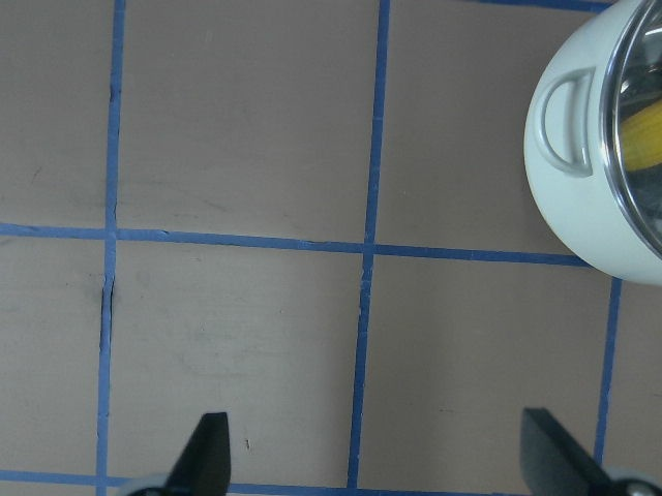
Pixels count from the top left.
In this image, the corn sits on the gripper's right.
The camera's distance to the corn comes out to 0.375 meters.
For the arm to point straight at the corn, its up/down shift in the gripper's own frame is 0.129 meters up.
